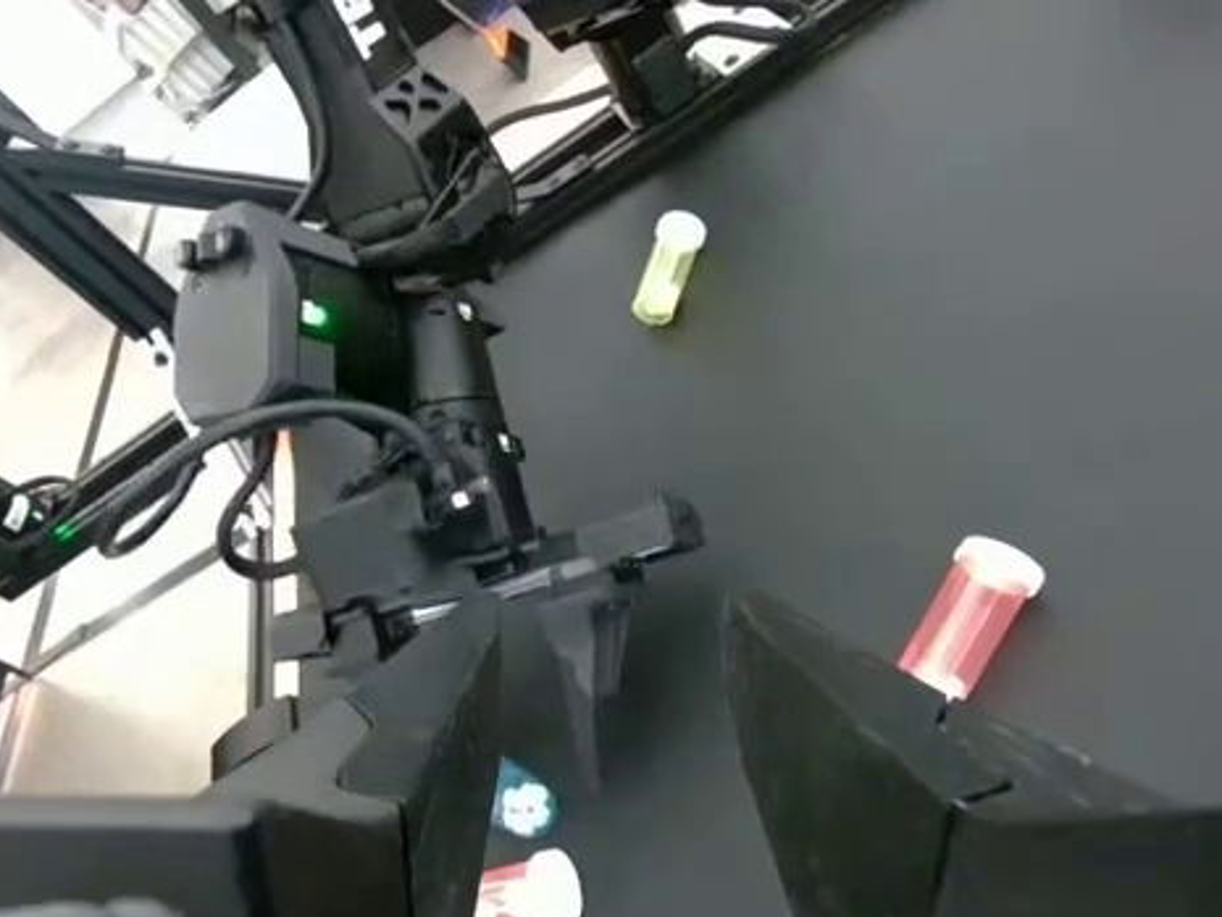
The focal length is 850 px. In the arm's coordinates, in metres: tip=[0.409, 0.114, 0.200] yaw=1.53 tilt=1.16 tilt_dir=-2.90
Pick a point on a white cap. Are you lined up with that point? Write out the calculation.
White cap: at (1002, 566)
Spot straight below the gripper: below the picture
Gap right in the picture ≈ 0.049 m
Gap up in the picture ≈ 0.101 m
Picture right, in the arm's axes = (cos(yaw), sin(yaw)) = (cos(1.53), sin(1.53)) = (0.041, 0.999)
Picture up, in the arm's axes = (-sin(yaw), cos(yaw)) = (-0.999, 0.041)
Move = gap right × picture right + gap up × picture up = 0.049 × (0.041, 0.999) + 0.101 × (-0.999, 0.041) = (-0.099, 0.053) m
New position = tip + move = (0.409, 0.114) + (-0.099, 0.053) = (0.310, 0.167) m
Distance to move = √((-0.099)² + 0.053²) = 0.112 m
Lined up (within 0.02 m)? 0.112 ≥ 0.02, so no
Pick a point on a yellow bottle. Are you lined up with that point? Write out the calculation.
Yellow bottle: at (679, 232)
Spot straight below the gripper: below the picture
Gap right in the picture ≈ -0.033 m
Gap up in the picture ≈ 0.354 m
Picture right, in the arm's axes = (cos(yaw), sin(yaw)) = (cos(1.53), sin(1.53)) = (0.041, 0.999)
Picture up, in the arm's axes = (-sin(yaw), cos(yaw)) = (-0.999, 0.041)
Move = gap right × picture right + gap up × picture up = -0.033 × (0.041, 0.999) + 0.354 × (-0.999, 0.041) = (-0.355, -0.018) m
New position = tip + move = (0.409, 0.114) + (-0.355, -0.018) = (0.054, 0.096) m
Distance to move = √((-0.355)² + (-0.018)²) = 0.355 m
Lined up (within 0.02 m)? 0.355 ≥ 0.02, so no
